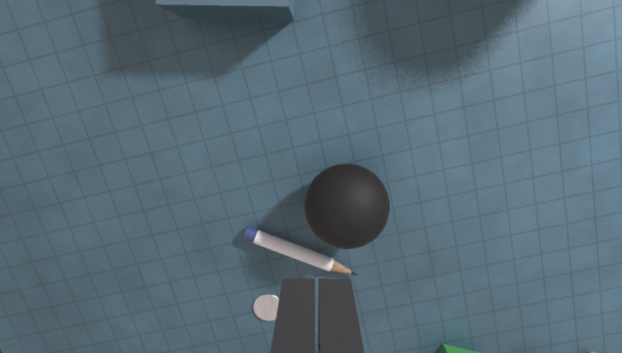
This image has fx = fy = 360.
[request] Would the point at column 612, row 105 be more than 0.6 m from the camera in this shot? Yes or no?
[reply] no
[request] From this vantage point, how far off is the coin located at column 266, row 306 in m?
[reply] 0.293
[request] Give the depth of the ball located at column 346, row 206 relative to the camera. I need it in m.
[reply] 0.215
